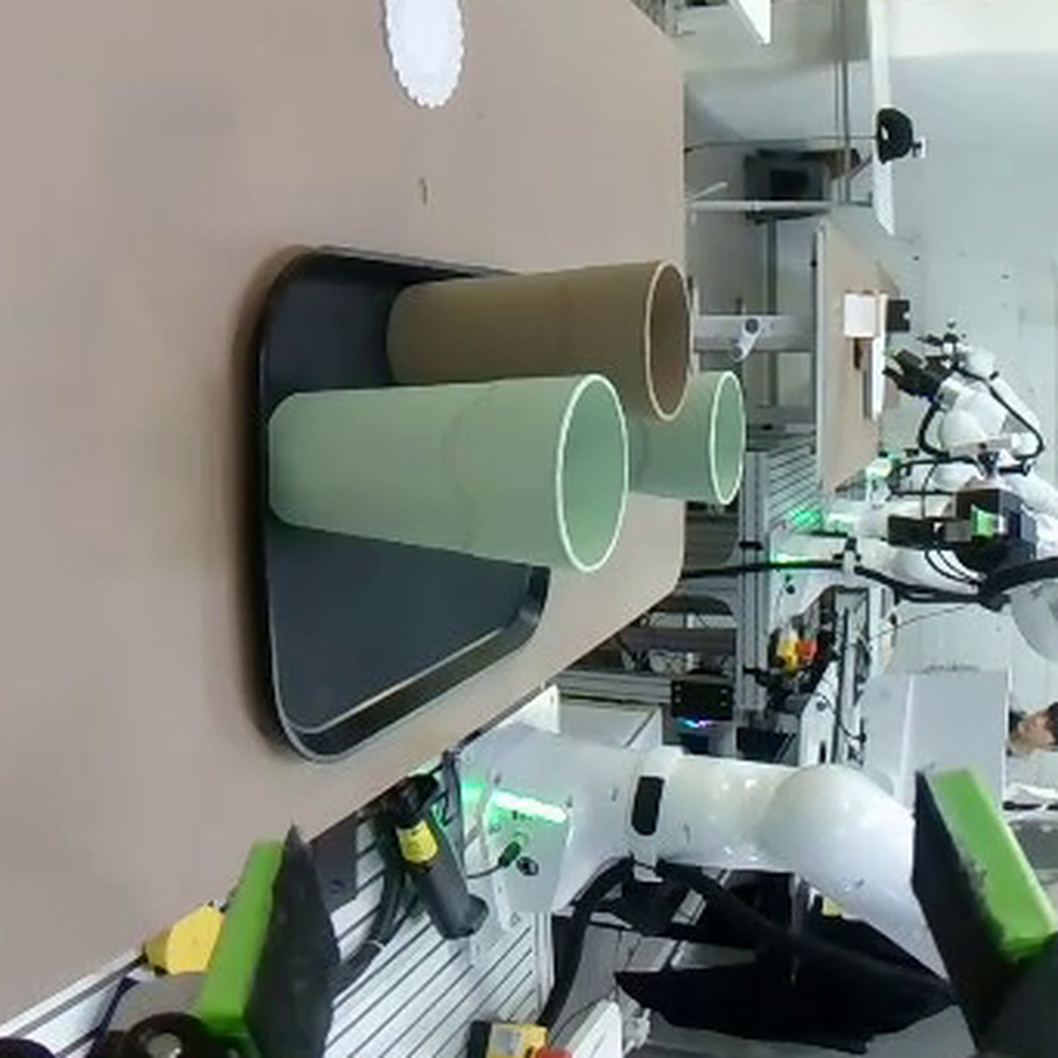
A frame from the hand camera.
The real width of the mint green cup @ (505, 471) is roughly 0.068 m.
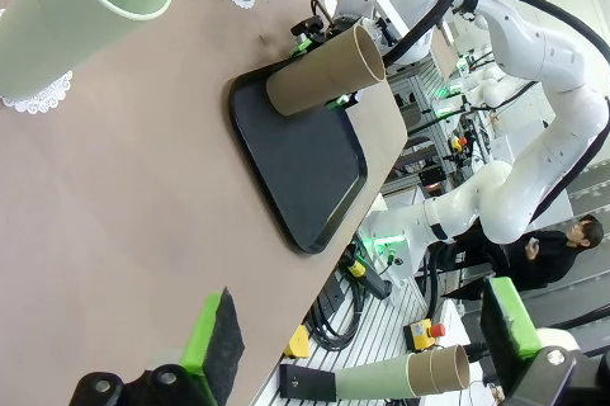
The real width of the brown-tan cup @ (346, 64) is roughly 0.069 m.
